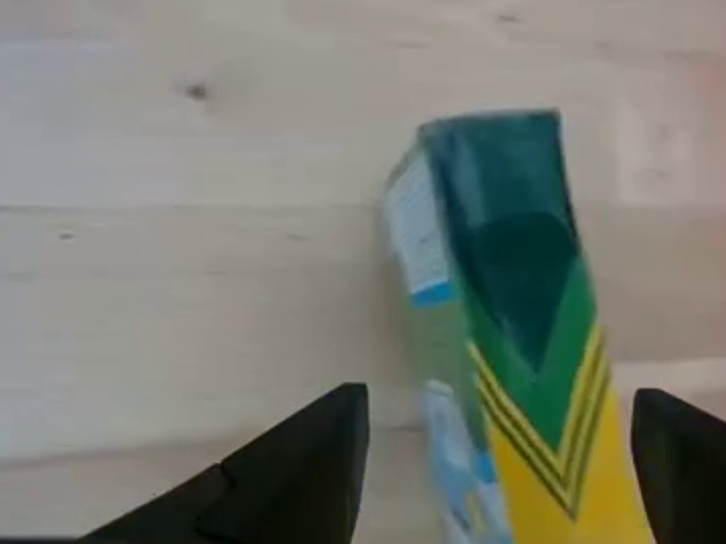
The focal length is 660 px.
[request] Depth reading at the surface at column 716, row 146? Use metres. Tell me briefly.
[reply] About 0.20 m.
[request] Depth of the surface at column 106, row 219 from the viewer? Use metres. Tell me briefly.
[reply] Maybe 0.18 m.
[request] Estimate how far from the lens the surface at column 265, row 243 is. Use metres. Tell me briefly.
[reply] Close to 0.19 m.
